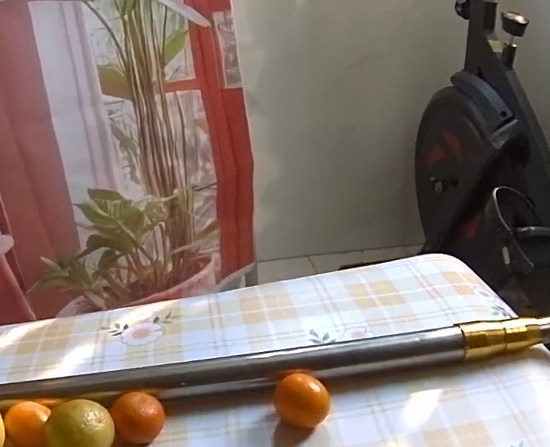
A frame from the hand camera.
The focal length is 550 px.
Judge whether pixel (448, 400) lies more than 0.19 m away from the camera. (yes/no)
Yes.
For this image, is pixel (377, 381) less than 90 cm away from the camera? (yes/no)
Yes.
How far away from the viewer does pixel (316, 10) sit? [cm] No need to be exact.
136 cm.
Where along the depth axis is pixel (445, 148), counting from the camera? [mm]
1269 mm.
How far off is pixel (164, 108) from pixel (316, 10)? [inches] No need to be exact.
25 in.
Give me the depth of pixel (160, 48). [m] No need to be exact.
0.90 m.
